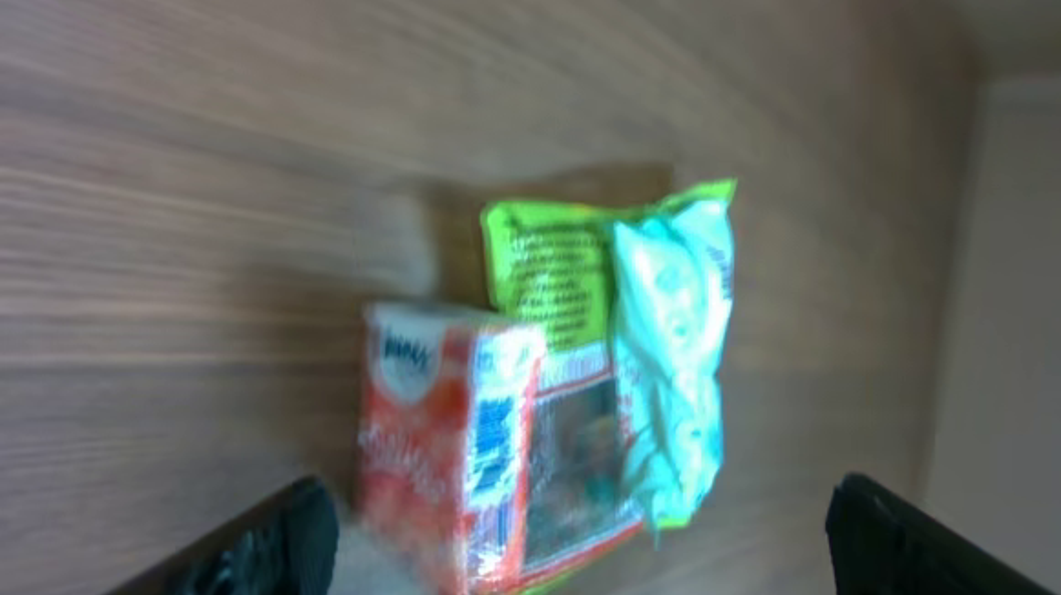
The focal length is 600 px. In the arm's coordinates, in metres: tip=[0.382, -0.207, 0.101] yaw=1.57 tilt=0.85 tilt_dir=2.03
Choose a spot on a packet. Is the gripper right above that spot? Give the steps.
Packet: at (451, 358)
Spot straight below the gripper: (312, 380)
Error right in the picture: about 0.016 m
Error up in the picture: about 0.012 m
Picture right, in the arm's axes = (cos(yaw), sin(yaw)) = (cos(1.57), sin(1.57)) = (0.001, 1.000)
Picture up, in the arm's axes = (-sin(yaw), cos(yaw)) = (-1.000, 0.001)
Move = error right * picture right + error up * picture up = 0.016 * (0.001, 1.000) + 0.012 * (-1.000, 0.001) = (-0.012, 0.016) m
New position = tip + move = (0.382, -0.207) + (-0.012, 0.016) = (0.370, -0.191) m
Length of the move = sqrt((-0.012)^2 + 0.016^2) = 0.02000 m
Lined up (within 0.02 m)? 0.02000 >= 0.02, so no
